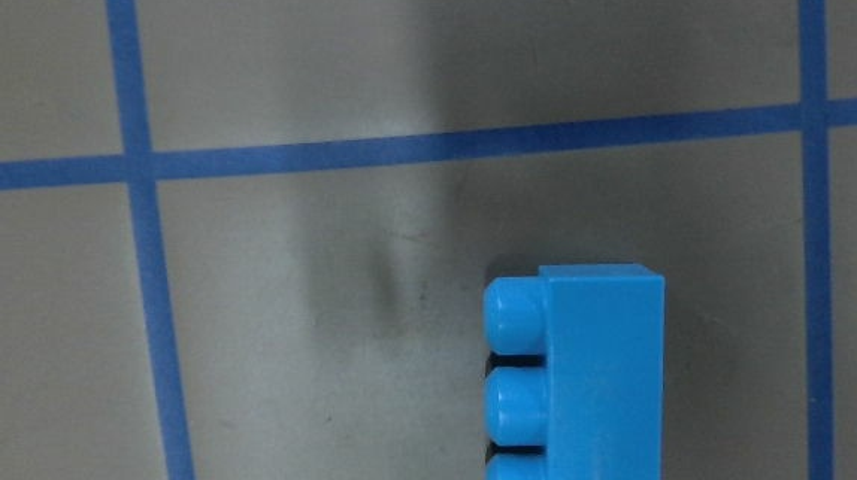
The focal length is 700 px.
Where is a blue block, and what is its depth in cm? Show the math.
Location: (589, 406)
Opposite edges: (485, 409), (662, 409)
Apparent size = 662 - 485 = 177 px
Actual size ≈ 5.6 cm
Distance = focal length · actual size / apparent size = 700 · 5.6 / 177 = 22.1 cm
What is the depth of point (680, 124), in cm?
24.1
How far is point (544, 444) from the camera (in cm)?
22.9
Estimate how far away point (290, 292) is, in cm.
24.7
